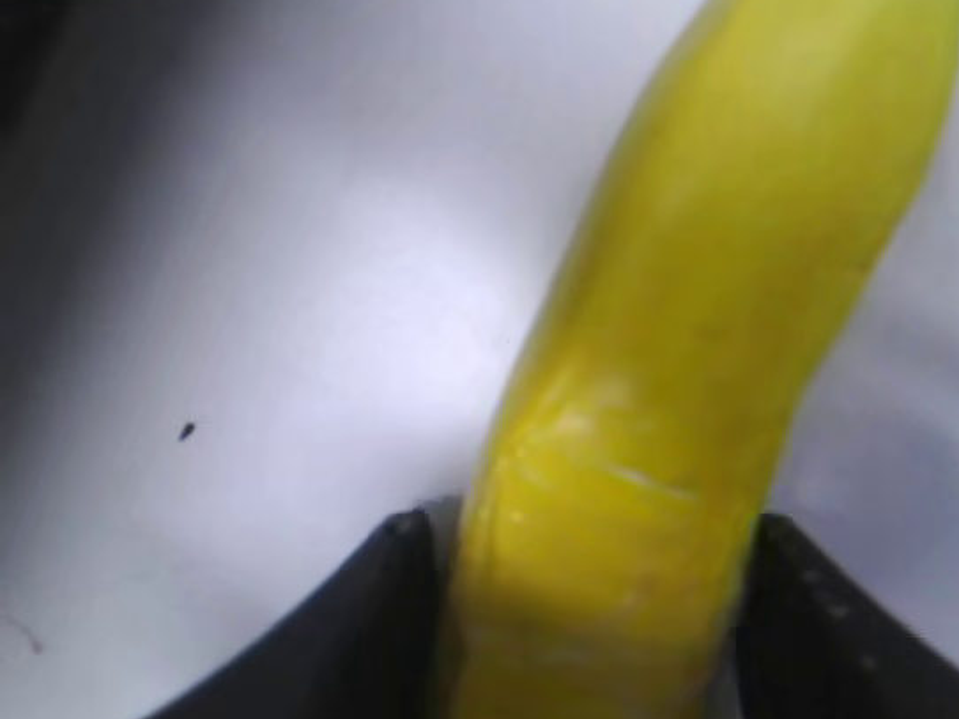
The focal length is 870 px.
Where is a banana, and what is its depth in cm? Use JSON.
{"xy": [708, 301], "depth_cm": 10.2}
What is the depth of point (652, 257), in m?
0.102
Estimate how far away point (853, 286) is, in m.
0.110
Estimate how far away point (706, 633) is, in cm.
10.6
